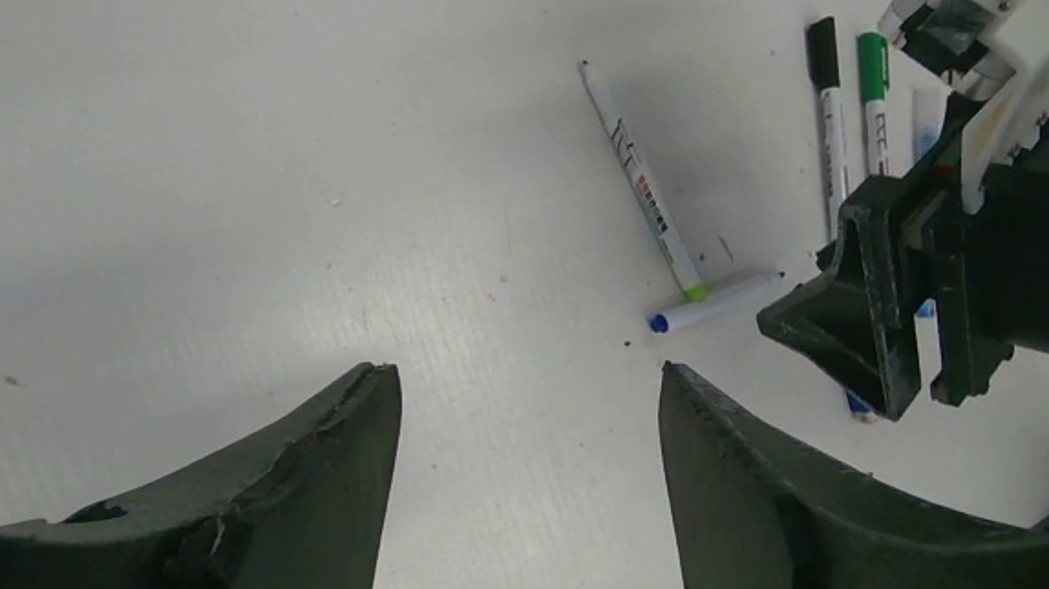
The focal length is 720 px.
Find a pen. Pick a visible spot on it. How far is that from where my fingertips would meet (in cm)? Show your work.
Where the fingertips would meet: at (527, 379), depth ≈ 14.9 cm
Pen: at (629, 156), depth ≈ 35.2 cm
Ahead = object depth − fingertip depth = 35.2 − 14.9 = 20.3 cm
Right of the fingertips ≈ 5.0 cm
Down from the fingertips ≈ -8.5 cm
Distance = √(ahead² + right² + down²) = √(20.3² + 5.0² + (-8.5)²) = 22.6 cm
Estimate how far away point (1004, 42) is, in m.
0.191
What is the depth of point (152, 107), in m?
0.282
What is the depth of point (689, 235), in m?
0.370
